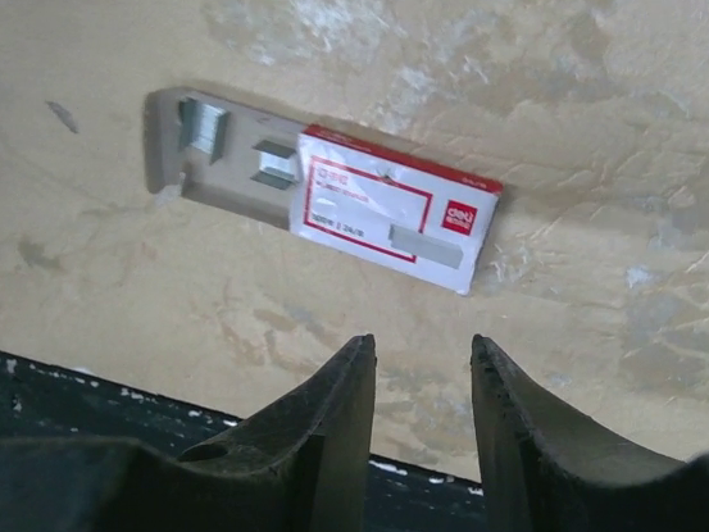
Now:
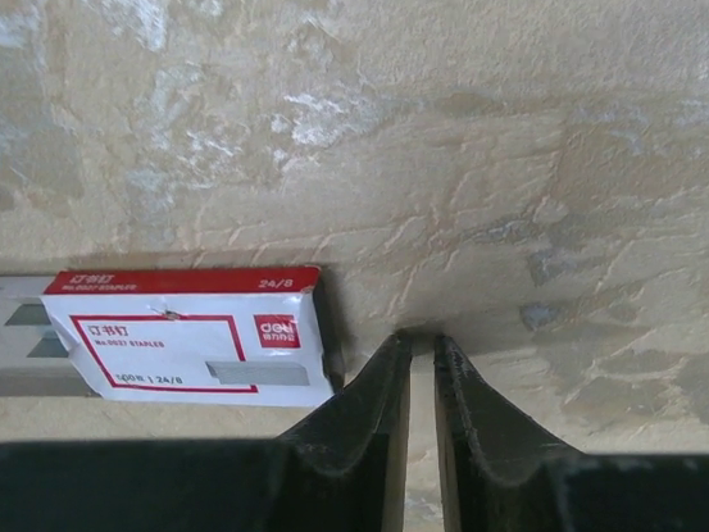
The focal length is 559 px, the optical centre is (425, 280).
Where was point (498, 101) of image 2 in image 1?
[684, 109]
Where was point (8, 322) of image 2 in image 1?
[244, 149]
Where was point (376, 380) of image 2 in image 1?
on the gripper
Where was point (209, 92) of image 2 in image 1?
[496, 35]
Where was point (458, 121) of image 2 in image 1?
[651, 113]
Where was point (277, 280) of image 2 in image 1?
[474, 181]
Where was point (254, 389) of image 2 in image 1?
[413, 258]
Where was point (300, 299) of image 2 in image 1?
[490, 199]
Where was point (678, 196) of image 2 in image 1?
out of view
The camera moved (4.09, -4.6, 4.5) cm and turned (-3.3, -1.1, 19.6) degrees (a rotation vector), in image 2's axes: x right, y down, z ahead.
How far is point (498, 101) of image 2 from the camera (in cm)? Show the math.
Same point in image 1: (684, 109)
Lens distortion: small
Without the rotation = (684, 109) rotated by (3.3, 1.1, -19.6) degrees = (623, -10)
Shift in x = 623 - 498 = 125 px
Pixels from centre = 623 - 425 = 198 px
Depth = (focal length · move right - pixels from centre · move ahead) / shift = (559 · 4.09 - 198 · 4.5) / 125 = (2286.31 - 891) / 125 = 1395.31 / 125 = 11.2 cm
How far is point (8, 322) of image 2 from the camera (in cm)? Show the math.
Same point in image 1: (244, 149)
Lens distortion: small
Without the rotation = (244, 149) rotated by (3.3, 1.1, -19.6) degrees = (215, 184)
Shift in x = 215 - 8 = 207 px
Pixels from centre = 215 - 425 = -210 px
Depth = (focal length · move right - pixels from centre · move ahead) / shift = (559 · 4.09 - (-210) · 4.5) / 207 = (2286.31 - (-945)) / 207 = 3231.31 / 207 = 15.6 cm
